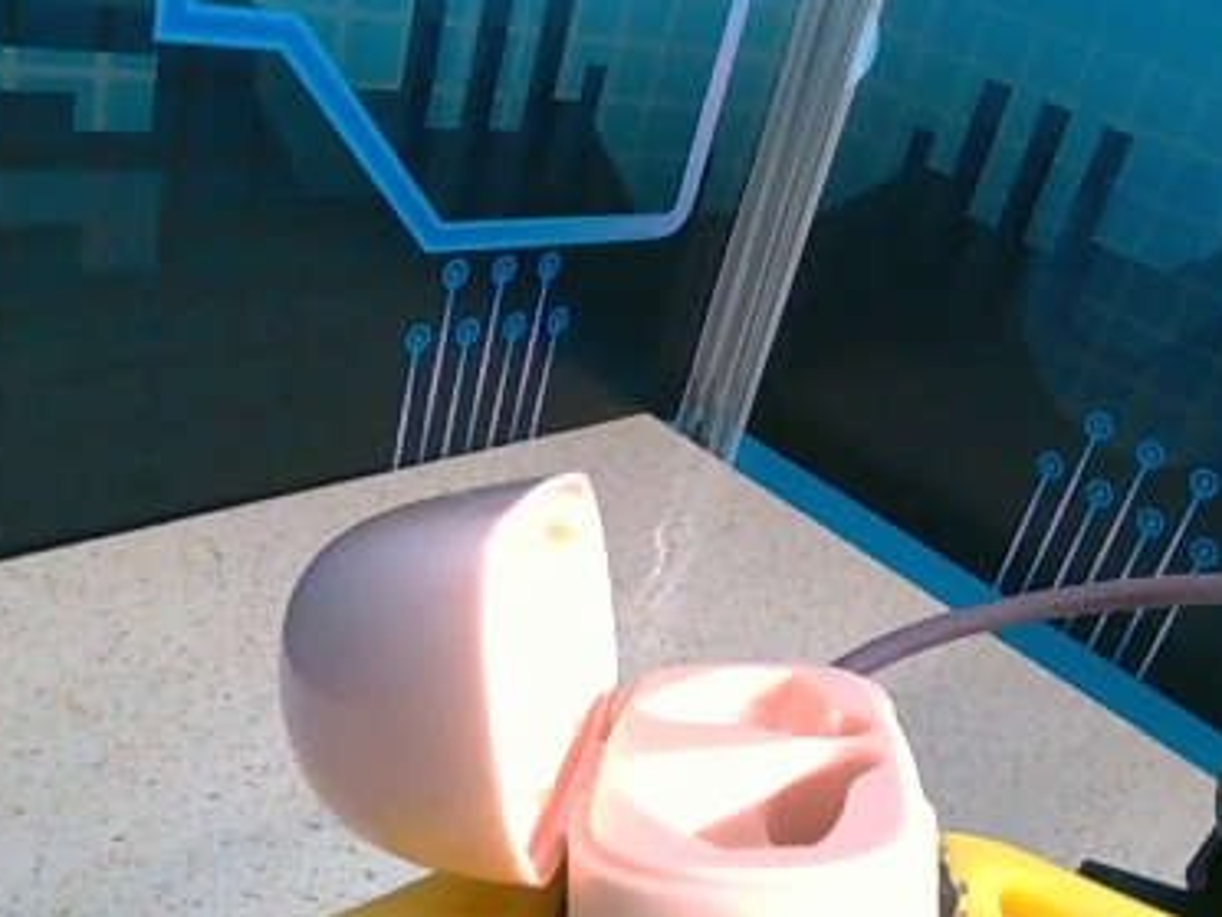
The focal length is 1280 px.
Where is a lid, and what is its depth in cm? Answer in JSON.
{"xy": [451, 629], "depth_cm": 6.9}
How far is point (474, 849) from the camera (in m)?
0.069
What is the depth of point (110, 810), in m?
0.486
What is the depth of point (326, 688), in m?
0.071
